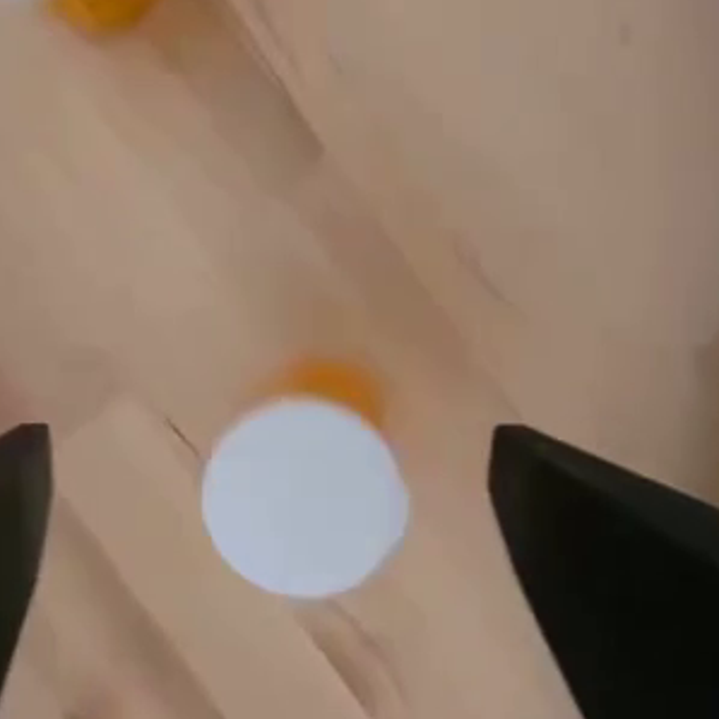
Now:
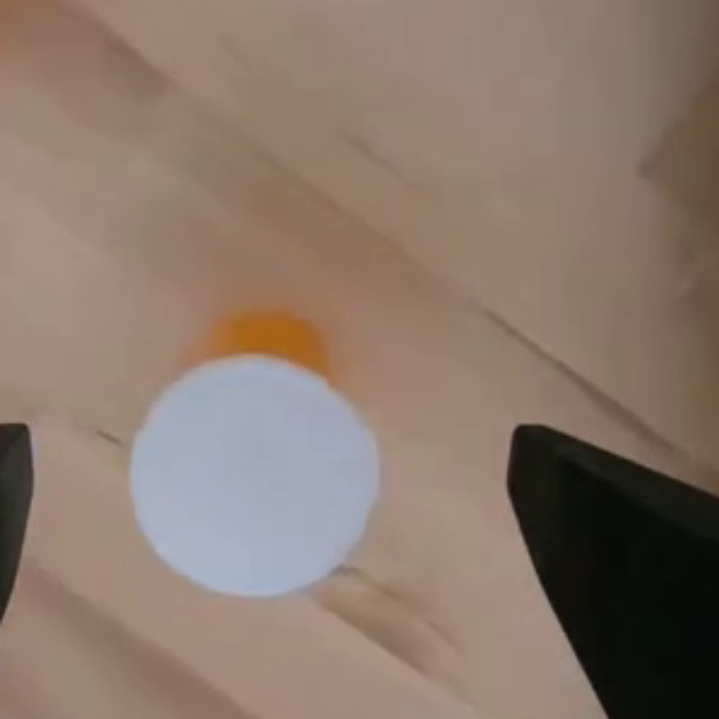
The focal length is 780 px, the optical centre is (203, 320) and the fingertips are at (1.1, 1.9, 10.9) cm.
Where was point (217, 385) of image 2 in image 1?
[291, 420]
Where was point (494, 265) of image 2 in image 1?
[543, 384]
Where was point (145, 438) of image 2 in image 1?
[222, 452]
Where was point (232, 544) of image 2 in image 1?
[272, 547]
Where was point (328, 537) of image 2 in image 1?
[349, 564]
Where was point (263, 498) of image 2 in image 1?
[308, 517]
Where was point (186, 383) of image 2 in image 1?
[267, 411]
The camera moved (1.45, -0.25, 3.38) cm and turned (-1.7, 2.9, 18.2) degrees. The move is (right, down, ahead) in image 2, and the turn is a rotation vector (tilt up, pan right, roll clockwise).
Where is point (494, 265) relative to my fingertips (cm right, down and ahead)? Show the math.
Same point in image 1: (543, 384)
Lens distortion: small
Without the rotation = (543, 384) rotated by (1.7, -2.9, -18.2) degrees = (497, 259)
Parallax in y = 259 - 265 = -6 px, too small to triangulate
Estimated depth ≈ 19.2 cm
Right of the camera = (x - centre x) × depth / focal length = (494 - 203) × 19.2 / 780 = 7.2 cm
Down from the camera = (y - centre y) × depth / focal length = (265 - 320) × 19.2 / 780 = -1.4 cm
From the fingertips = (right, down, depth) - fingertips = (7.2, -1.4, 19.2) - (1.1, 1.9, 10.9) = (6.1, -3.3, 8.3) cm
Between the fingers? no
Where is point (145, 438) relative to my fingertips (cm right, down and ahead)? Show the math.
Same point in image 1: (222, 452)
Lens distortion: small
Without the rotation = (222, 452) rotated by (1.7, -2.9, -18.2) degrees = (220, 422)
Parallax in x = 220 - 145 = 75 px
Pixels from centre = 220 - 203 = 17 px
Depth = (focal length × move right - pixels from centre × move ahead) / parallax = (780 × 1.45 - 17 × 3.38) / 75 = (1131 - 57.46) / 75 = 1073.54 / 75 = 14.3 cm
Right of the camera = (x - centre x) × depth / focal length = (145 - 203) × 14.3 / 780 = -1.1 cm
Down from the camera = (y - centre y) × depth / focal length = (438 - 320) × 14.3 / 780 = 2.2 cm
From the fingertips = (right, down, depth) - fingertips = (-1.1, 2.2, 14.3) - (1.1, 1.9, 10.9) = (-2.2, 0.3, 3.4) cm
Between the fingers? no
